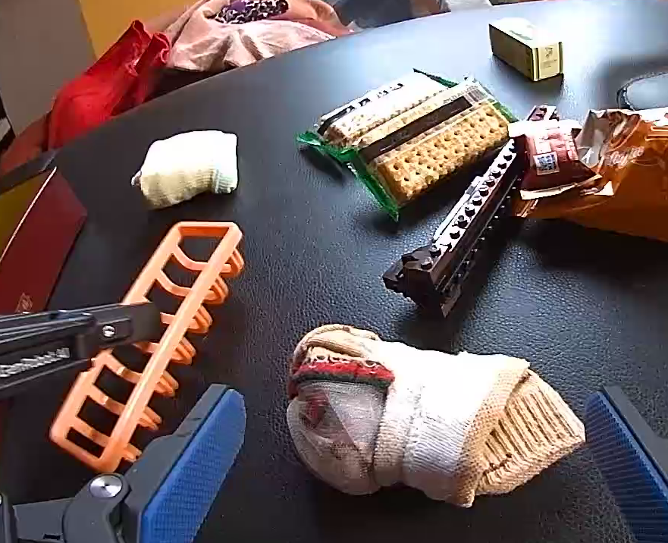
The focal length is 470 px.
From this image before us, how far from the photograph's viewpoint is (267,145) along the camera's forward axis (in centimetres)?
36.2

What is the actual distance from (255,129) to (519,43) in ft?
0.754

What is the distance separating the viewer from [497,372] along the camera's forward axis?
144 millimetres

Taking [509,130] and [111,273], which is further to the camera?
[111,273]

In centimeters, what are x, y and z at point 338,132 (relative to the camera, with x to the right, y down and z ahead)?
(0.1, -9.4, 30.7)

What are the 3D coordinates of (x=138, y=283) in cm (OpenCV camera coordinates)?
(-10.5, 0.7, 23.5)

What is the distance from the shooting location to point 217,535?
0.552 ft

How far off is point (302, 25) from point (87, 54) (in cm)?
69.6

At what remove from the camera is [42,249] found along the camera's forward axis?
310 millimetres

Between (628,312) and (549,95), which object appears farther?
(549,95)

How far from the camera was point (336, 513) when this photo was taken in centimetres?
16.2

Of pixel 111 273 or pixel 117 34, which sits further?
pixel 117 34

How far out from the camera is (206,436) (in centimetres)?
9.9

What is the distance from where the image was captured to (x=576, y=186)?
0.638ft

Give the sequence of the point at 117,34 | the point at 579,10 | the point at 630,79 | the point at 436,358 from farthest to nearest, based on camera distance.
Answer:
the point at 117,34 → the point at 579,10 → the point at 630,79 → the point at 436,358

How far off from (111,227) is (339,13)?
789mm

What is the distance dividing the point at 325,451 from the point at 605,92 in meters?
0.319

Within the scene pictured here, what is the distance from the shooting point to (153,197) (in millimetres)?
316

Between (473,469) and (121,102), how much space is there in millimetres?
793

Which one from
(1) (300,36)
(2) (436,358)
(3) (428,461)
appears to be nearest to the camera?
(3) (428,461)

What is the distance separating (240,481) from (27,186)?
0.335 metres

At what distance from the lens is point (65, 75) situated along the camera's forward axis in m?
0.986

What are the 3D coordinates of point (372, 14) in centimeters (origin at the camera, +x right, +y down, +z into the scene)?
(6.7, -56.5, 91.4)
